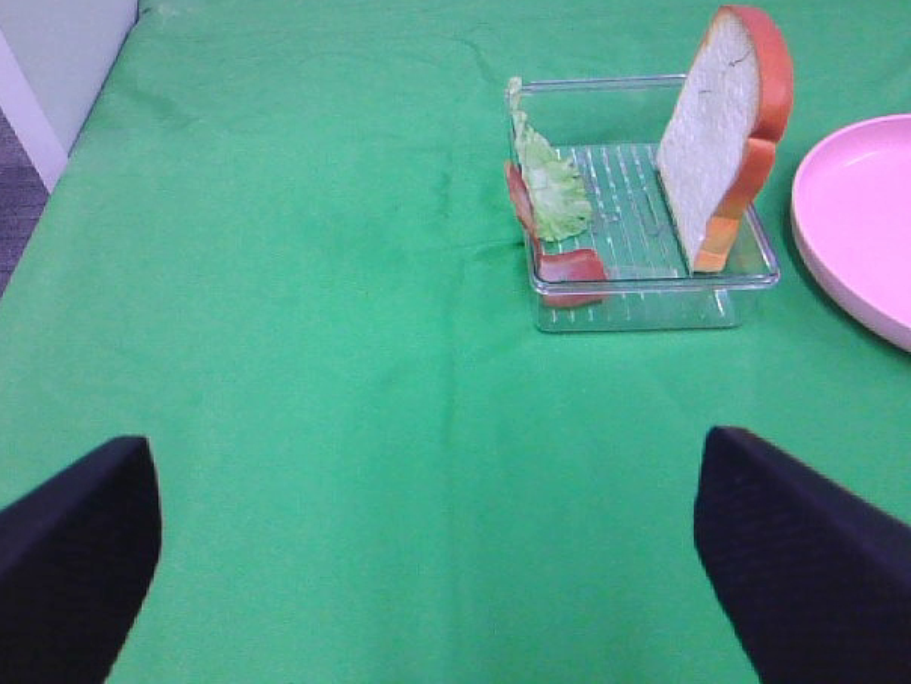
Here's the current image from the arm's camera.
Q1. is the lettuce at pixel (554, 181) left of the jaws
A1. No.

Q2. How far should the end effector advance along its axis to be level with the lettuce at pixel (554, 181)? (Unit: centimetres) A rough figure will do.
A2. 41 centimetres.

